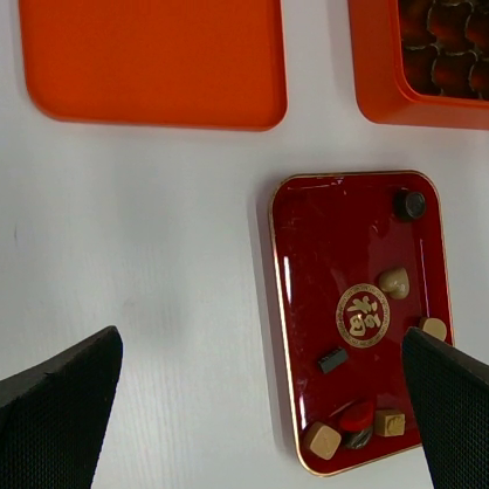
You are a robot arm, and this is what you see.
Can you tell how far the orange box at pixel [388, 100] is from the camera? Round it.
About 37 centimetres
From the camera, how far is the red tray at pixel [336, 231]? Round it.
About 39 centimetres
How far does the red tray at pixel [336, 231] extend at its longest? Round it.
About 24 centimetres
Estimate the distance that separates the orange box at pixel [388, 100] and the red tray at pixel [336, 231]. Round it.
About 11 centimetres
